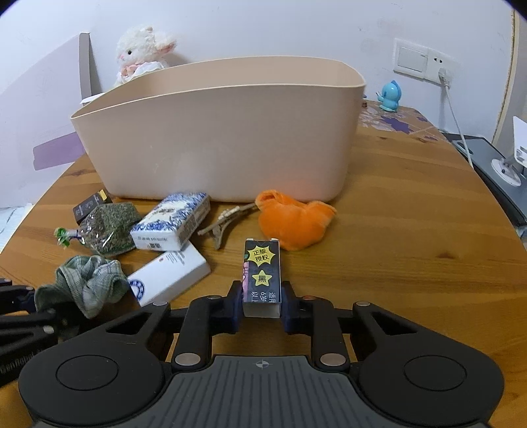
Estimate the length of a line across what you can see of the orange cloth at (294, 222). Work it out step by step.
True span ~ 5.5 cm
Edges: (260, 214), (325, 230)
Apparent span = sqrt((325 - 260)**2 + (230 - 214)**2) = 67 px
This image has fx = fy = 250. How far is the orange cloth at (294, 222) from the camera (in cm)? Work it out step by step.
Depth = focal length * true span / apparent span = 250 * 5.5 / 67 = 20.5 cm
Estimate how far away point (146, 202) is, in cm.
25.8
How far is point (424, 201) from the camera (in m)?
0.237
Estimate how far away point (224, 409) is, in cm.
4.1
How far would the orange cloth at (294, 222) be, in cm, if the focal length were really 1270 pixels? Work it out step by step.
Depth = focal length * true span / apparent span = 1270 * 5.5 / 67 = 104.3 cm
